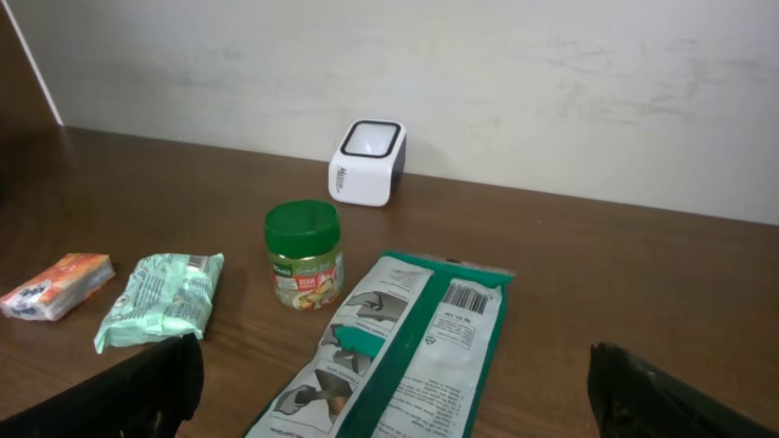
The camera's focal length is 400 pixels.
Question: Along the camera axes (x right, y down, z forward), how far is the jar from the camera in each direction? Give signed values in cm.
Answer: (-7.3, 0.5, 33.9)

Question: Give three numbers, x, y, z, in cm: the position of the green package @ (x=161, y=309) relative to the camera, with axes x right, y down, z forward.
Answer: (-18.1, 7.4, 31.7)

